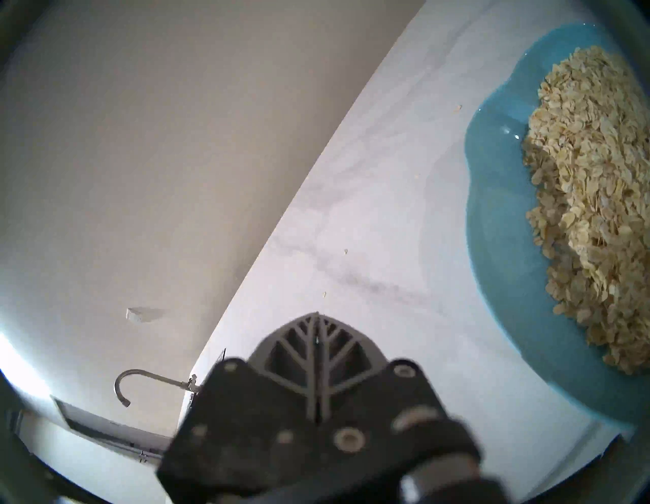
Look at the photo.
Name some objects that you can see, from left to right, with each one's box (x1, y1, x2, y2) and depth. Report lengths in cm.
metal faucet: [114, 369, 201, 407]; 81.6 cm
blue bowl: [465, 24, 650, 425]; 11.9 cm

